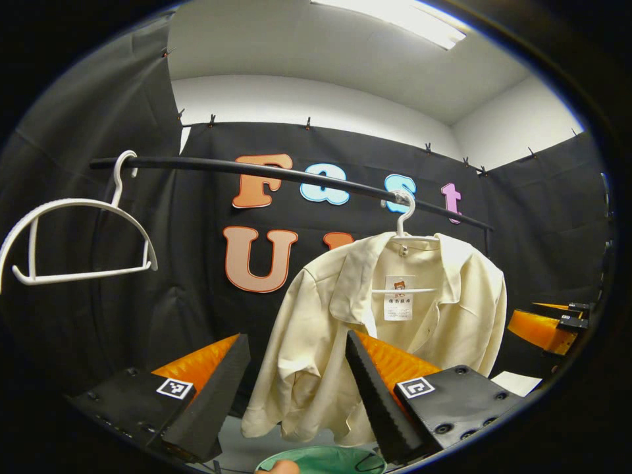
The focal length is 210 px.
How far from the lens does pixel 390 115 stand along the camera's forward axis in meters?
2.007

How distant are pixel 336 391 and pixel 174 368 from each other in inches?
13.46

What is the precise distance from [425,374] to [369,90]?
10.222ft

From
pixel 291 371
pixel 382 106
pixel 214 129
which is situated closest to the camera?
pixel 291 371

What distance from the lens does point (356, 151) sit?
3.654ft

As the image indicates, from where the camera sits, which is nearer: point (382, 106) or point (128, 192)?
point (128, 192)

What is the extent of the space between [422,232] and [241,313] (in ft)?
3.230

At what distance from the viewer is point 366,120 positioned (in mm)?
1956

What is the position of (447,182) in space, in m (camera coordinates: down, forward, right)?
(-0.406, 1.143, 0.868)

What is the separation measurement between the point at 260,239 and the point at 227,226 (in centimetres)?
17.5

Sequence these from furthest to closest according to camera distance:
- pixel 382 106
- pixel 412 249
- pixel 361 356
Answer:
pixel 382 106 → pixel 412 249 → pixel 361 356

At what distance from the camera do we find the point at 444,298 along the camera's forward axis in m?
0.251

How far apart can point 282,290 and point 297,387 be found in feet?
1.938

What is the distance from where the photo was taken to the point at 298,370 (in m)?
0.298

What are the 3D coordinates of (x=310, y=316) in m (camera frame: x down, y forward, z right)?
(0.160, 0.347, -0.008)

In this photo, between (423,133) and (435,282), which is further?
(423,133)

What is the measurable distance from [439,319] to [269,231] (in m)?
0.774

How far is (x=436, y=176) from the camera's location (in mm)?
1141

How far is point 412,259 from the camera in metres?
0.349

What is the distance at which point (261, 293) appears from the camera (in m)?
0.876

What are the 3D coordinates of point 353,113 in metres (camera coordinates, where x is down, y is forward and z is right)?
(-1.555, 1.948, 0.449)

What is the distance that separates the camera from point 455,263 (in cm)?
26.5

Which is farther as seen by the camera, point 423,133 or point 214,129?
point 423,133
